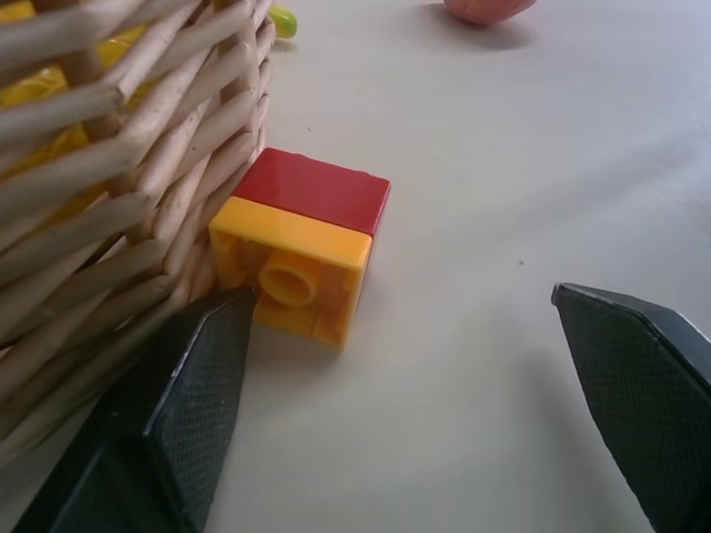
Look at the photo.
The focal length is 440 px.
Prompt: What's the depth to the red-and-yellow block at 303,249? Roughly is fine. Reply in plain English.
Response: Roughly 0.09 meters.

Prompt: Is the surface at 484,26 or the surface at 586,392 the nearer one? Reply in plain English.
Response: It looks like the surface at 586,392 is nearer.

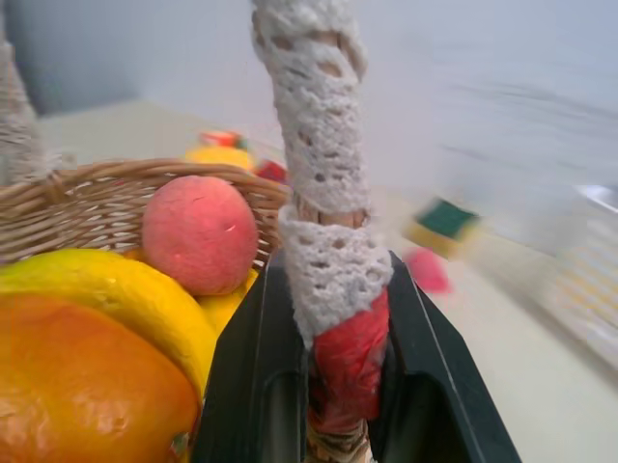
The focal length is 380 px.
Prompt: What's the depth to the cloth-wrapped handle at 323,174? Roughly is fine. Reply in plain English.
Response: Roughly 0.06 meters.

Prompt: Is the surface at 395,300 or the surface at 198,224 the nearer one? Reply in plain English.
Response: It looks like the surface at 395,300 is nearer.

